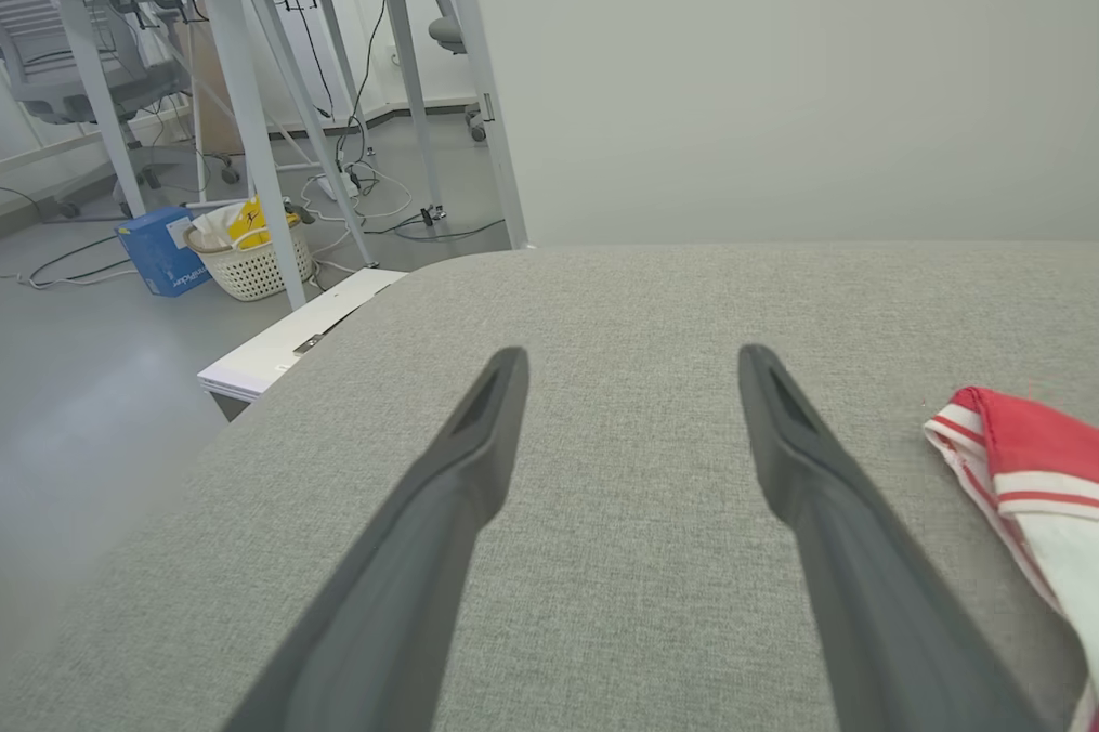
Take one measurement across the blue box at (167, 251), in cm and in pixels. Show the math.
Actual span ≈ 23.2 cm
Endpoints: (148, 213), (187, 290)
Span in pixels = √((187 - 148)² + (290 - 213)²) = 86 px
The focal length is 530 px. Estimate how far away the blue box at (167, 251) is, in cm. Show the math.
Depth = focal length × actual span / span in pixels = 530 × 23.2 / 86 = 143.0 cm
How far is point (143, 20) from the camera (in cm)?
202.3
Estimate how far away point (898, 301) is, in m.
0.346
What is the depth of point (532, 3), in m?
0.614
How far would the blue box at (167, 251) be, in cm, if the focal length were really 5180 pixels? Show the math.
Depth = focal length × actual span / span in pixels = 5180 × 23.2 / 86 = 1397.4 cm
